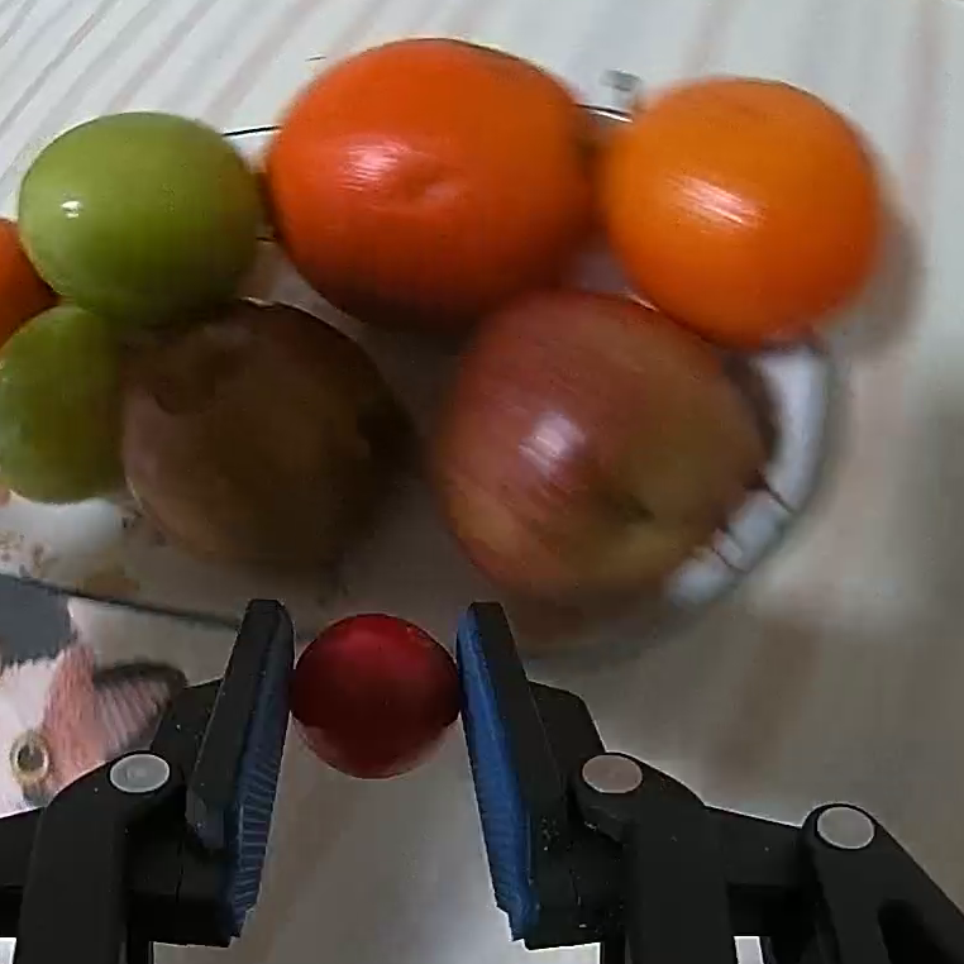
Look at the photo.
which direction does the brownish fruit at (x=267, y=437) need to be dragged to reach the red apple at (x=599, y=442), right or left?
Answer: right
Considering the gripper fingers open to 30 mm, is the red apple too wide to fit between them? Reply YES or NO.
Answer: YES
